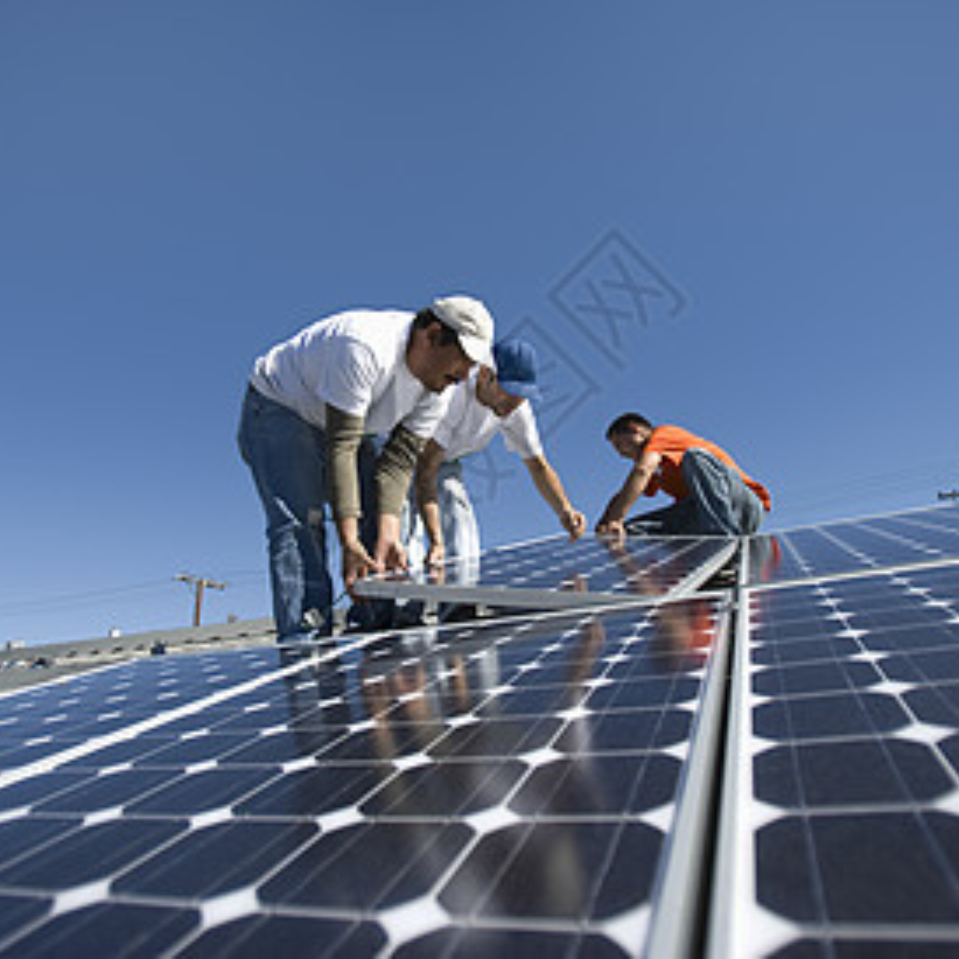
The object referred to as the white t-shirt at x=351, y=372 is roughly 0.72 meters long.
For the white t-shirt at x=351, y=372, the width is 0.45 meters.
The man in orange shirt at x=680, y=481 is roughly 0.52 meters across.
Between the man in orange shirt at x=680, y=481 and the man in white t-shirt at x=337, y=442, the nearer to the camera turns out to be the man in white t-shirt.
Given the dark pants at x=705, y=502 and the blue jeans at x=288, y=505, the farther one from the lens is the dark pants.
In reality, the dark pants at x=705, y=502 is 0.43 meters wide.
